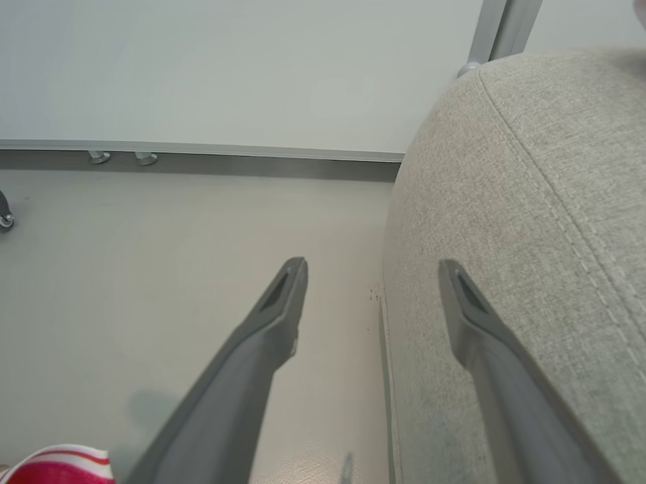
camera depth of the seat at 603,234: 107 millimeters.
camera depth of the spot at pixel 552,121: 155 millimeters.
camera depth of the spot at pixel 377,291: 497 millimeters.
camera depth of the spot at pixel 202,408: 64 millimeters.
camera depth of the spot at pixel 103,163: 747 millimeters.
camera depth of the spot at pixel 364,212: 624 millimeters.
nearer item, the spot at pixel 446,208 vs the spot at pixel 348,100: The spot at pixel 446,208.
